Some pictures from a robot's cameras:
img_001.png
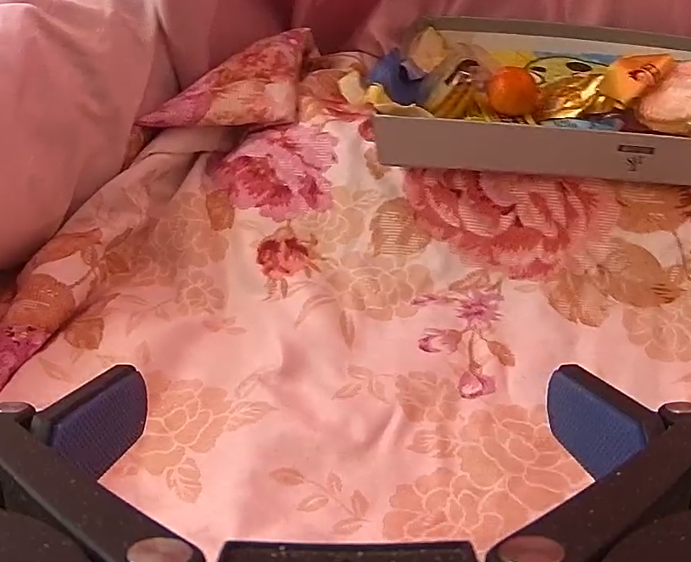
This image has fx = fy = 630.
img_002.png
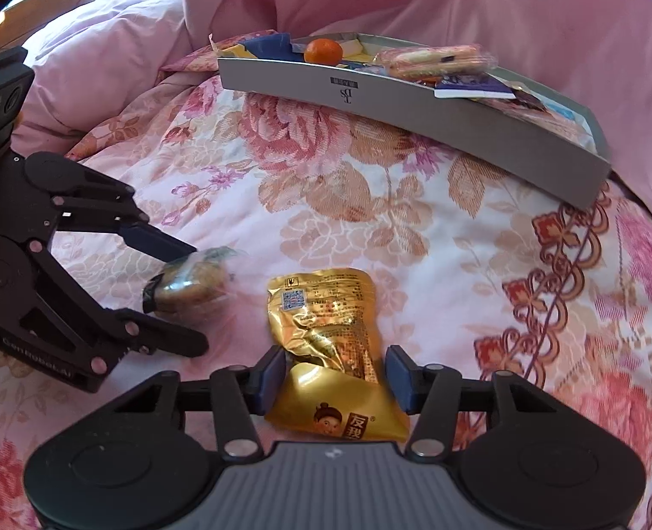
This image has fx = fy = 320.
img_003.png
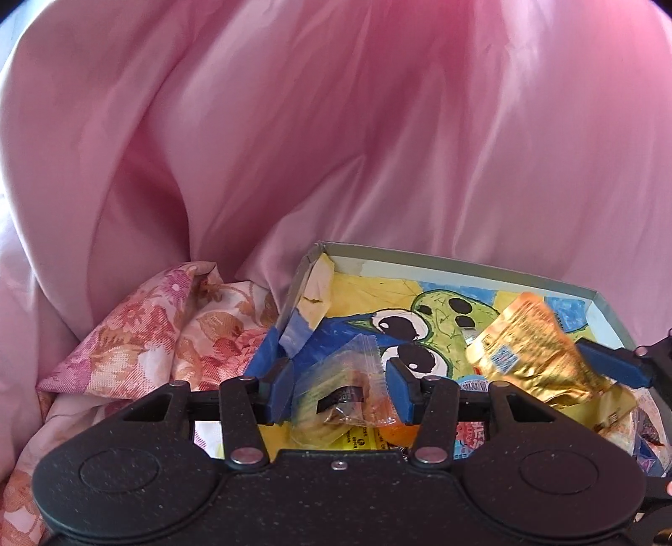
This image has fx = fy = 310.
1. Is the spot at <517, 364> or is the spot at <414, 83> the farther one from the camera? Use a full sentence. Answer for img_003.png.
As for the spot at <517, 364> and the spot at <414, 83>, the farther away is the spot at <414, 83>.
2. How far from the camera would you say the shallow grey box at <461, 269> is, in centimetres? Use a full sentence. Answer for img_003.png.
The depth at the shallow grey box at <461, 269> is 30.8 centimetres.
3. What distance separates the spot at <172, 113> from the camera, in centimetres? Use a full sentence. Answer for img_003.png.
Relative to the camera, the spot at <172, 113> sits at a depth of 18.1 centimetres.
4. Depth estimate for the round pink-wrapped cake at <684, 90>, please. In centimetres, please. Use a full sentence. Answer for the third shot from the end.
The estimated depth of the round pink-wrapped cake at <684, 90> from the camera is 35.1 centimetres.
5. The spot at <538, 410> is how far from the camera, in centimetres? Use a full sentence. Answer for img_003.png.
From where the picture was taken, the spot at <538, 410> is about 7.2 centimetres away.
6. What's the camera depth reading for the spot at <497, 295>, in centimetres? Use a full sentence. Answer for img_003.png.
The camera sees the spot at <497, 295> at a depth of 30.7 centimetres.
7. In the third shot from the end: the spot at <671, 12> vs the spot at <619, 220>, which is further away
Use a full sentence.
Of the pair the spot at <671, 12> and the spot at <619, 220>, the one farther out is the spot at <671, 12>.
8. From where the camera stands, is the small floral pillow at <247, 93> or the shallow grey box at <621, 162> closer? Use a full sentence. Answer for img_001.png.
Between the small floral pillow at <247, 93> and the shallow grey box at <621, 162>, the one closer to the camera is the shallow grey box.
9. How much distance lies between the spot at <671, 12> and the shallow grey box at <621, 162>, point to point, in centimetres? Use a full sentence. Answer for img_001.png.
The actual distance between the spot at <671, 12> and the shallow grey box at <621, 162> is close to 28.6 centimetres.
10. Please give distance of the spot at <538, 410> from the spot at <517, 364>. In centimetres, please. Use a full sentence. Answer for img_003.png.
distance from the spot at <538, 410> to the spot at <517, 364> is roughly 8.6 centimetres
